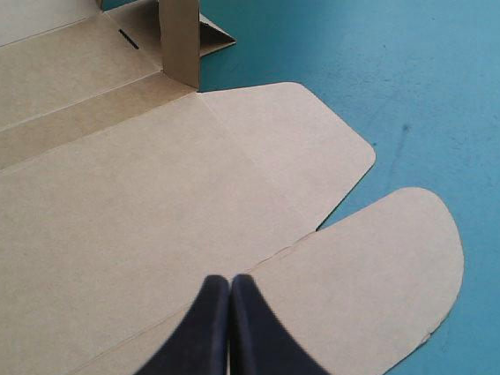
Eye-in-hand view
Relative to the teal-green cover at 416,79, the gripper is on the left.
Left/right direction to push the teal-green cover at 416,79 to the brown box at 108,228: left.
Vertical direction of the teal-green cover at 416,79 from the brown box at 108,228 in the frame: up
